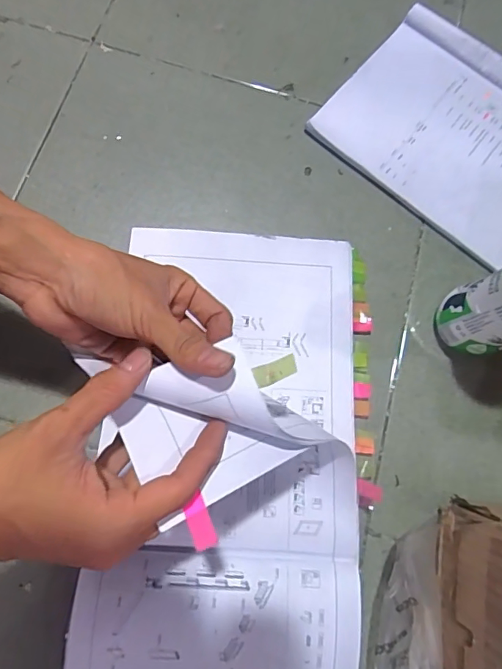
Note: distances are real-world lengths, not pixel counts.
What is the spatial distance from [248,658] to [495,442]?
26.8 centimetres

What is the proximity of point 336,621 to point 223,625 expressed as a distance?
3.29 inches

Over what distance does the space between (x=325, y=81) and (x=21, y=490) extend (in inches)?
19.00

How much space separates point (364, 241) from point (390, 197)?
0.06 meters

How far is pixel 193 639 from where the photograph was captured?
0.38 m

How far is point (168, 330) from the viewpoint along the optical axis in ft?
0.91

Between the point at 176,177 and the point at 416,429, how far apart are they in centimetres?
33.6

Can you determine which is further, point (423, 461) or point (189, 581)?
point (423, 461)

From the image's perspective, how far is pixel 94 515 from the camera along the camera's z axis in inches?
9.86

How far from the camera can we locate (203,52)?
0.50m

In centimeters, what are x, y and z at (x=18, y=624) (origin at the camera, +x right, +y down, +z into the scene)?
(-18.1, 22.1, 40.9)

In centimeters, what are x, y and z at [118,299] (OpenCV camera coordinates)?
(-7.5, -2.2, 27.2)

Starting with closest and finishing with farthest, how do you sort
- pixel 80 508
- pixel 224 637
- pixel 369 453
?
pixel 80 508
pixel 224 637
pixel 369 453

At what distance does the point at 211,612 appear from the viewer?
1.258ft

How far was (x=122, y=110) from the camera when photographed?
492 millimetres

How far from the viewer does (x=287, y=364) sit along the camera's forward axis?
28.5 cm

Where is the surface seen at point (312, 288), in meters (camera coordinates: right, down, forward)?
(0.058, -0.047, 0.455)

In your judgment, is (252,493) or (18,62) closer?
(252,493)

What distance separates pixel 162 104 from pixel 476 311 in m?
0.38

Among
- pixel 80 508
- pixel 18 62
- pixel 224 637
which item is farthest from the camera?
pixel 18 62

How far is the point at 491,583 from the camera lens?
0.34m

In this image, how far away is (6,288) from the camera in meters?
0.28
